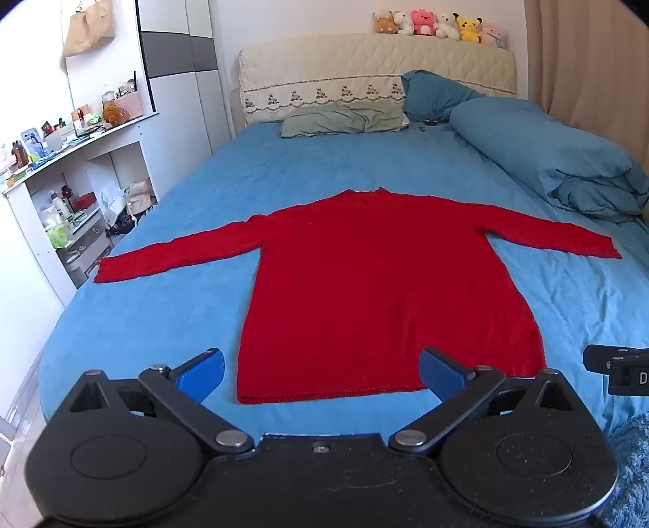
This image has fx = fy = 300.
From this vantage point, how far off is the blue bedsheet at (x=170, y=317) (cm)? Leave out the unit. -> 45.5
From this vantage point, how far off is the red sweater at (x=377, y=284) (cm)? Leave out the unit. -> 47.0
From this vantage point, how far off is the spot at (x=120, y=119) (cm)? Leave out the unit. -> 86.4
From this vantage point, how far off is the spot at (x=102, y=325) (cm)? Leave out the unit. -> 44.5
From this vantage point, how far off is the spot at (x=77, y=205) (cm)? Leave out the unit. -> 100.2
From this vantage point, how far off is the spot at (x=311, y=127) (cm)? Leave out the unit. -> 136.6
